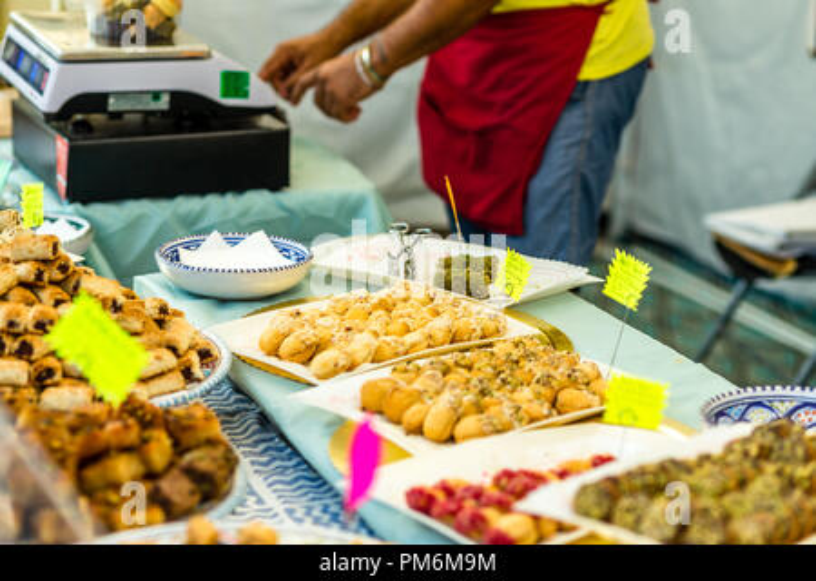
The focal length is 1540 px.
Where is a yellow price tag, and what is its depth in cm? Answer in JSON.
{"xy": [98, 349], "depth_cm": 138.0}
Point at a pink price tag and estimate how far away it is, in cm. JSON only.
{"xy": [363, 465], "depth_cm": 129.2}
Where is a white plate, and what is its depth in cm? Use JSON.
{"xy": [258, 324], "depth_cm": 186.6}
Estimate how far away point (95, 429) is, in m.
1.382
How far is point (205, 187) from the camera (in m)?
2.523
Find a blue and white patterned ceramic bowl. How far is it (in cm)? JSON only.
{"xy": [234, 276], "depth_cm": 197.0}
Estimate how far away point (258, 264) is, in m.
2.034
